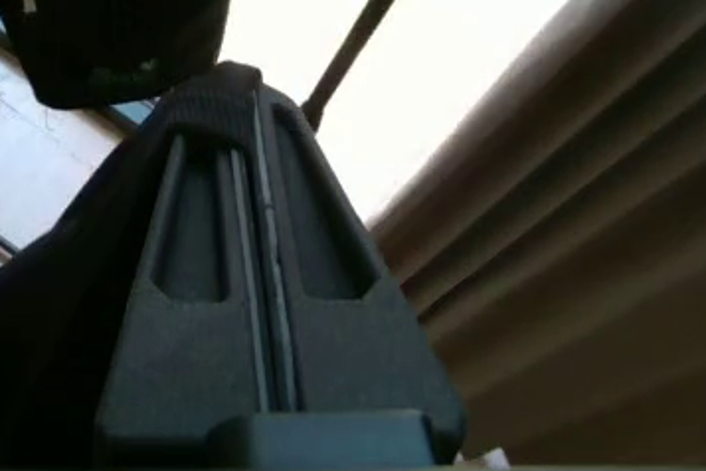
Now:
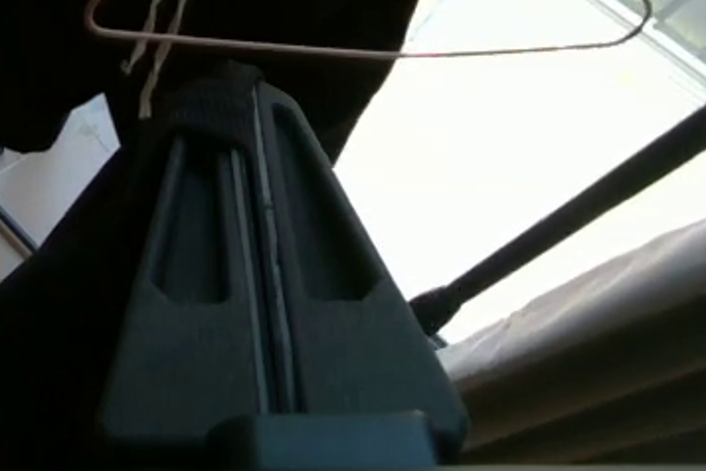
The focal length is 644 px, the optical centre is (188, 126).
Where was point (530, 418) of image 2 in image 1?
[423, 257]
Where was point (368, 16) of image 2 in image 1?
out of view
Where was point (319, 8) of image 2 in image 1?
out of view
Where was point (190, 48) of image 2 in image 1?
out of view
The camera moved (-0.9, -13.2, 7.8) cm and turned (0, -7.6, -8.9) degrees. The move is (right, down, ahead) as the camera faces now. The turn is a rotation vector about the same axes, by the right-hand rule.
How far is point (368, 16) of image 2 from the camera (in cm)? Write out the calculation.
In image 1: out of view, so can't triangulate
Estimated depth ≈ 56.9 cm
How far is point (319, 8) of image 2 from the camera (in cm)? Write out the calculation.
In image 1: out of view, so can't triangulate
Estimated depth ≈ 55.3 cm
